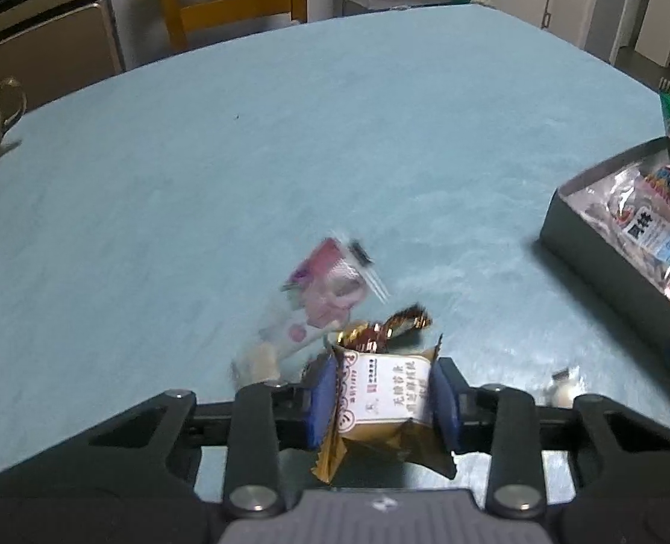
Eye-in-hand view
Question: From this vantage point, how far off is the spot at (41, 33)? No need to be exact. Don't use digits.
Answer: Seven hundred nineteen millimetres.

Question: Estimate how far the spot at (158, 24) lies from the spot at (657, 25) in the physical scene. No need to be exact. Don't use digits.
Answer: Three thousand five hundred fifty-four millimetres.

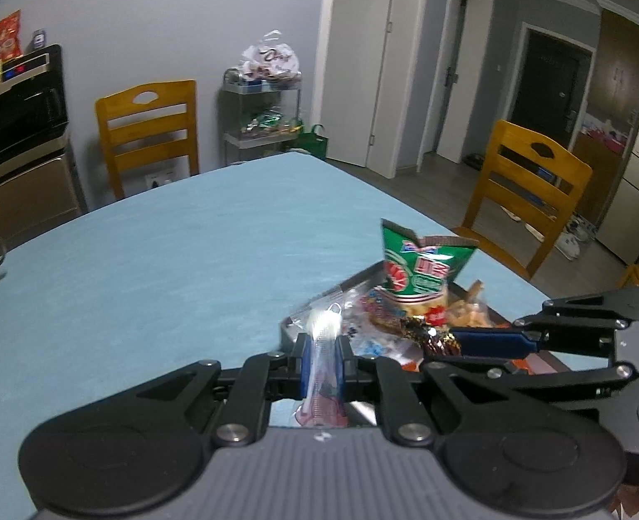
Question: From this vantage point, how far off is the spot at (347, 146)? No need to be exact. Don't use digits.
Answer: Two thousand seven hundred ninety-four millimetres.

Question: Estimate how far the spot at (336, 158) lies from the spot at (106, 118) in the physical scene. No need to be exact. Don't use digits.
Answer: Two thousand two hundred ninety-eight millimetres.

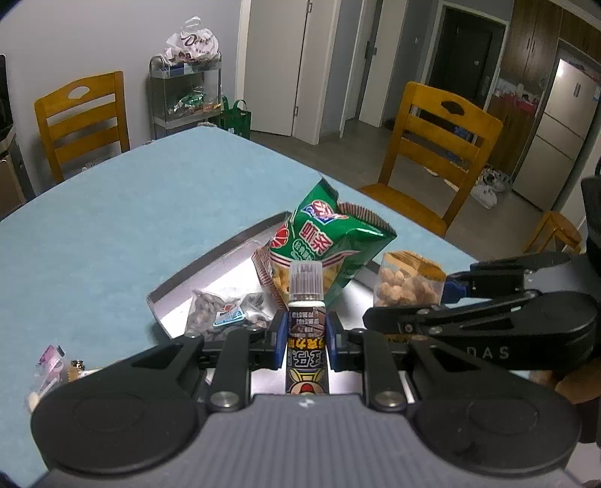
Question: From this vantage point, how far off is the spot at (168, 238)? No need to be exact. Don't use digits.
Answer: Three hundred thirty-eight millimetres.

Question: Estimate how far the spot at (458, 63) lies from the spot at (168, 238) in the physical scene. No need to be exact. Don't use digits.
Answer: Four thousand three hundred six millimetres.

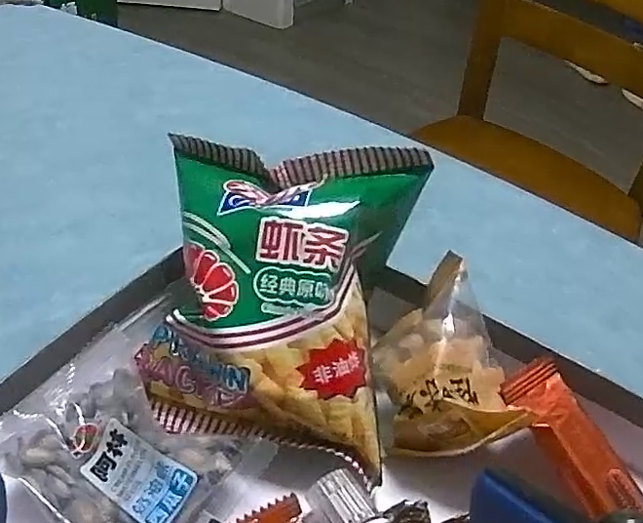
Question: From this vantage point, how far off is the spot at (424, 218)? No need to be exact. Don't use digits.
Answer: Four hundred twenty-seven millimetres.

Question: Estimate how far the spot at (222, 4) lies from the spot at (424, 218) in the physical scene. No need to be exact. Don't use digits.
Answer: Two thousand five hundred eighty millimetres.

